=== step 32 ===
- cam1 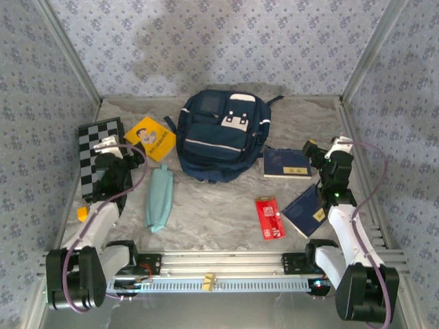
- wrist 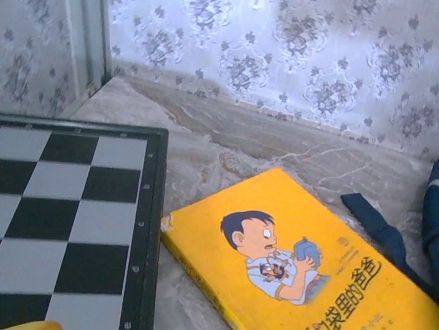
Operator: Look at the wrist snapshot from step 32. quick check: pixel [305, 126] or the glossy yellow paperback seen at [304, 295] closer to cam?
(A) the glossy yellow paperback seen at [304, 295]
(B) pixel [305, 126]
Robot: A
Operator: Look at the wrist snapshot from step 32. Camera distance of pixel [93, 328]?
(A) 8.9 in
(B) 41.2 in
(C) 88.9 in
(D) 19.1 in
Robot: A
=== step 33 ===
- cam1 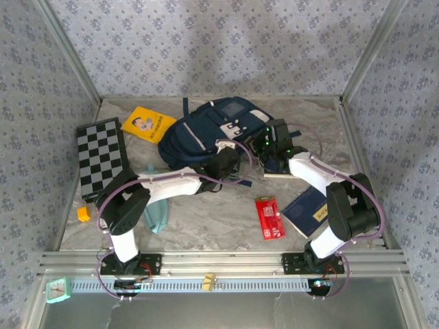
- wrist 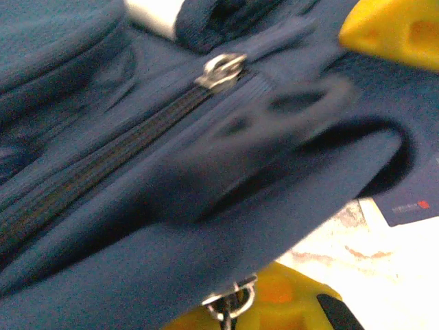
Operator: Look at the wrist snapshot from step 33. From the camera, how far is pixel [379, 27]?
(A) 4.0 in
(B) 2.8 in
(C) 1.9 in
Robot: B
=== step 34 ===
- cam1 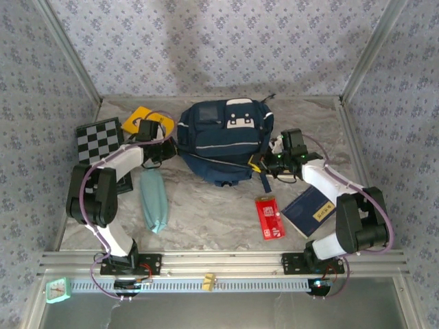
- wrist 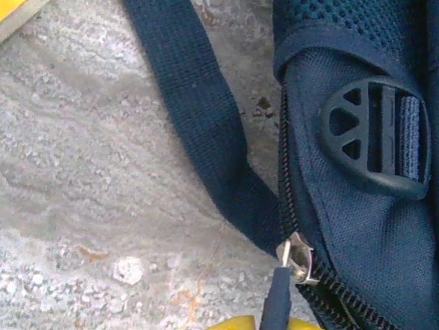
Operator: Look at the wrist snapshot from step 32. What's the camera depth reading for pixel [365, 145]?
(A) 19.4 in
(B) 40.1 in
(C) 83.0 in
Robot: A
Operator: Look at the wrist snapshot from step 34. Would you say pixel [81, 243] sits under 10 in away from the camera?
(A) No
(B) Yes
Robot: B
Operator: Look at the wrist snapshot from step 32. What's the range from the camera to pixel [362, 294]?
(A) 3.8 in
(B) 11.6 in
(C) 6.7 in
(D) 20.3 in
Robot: B
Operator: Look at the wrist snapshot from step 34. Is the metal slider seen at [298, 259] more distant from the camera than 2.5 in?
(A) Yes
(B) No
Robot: A
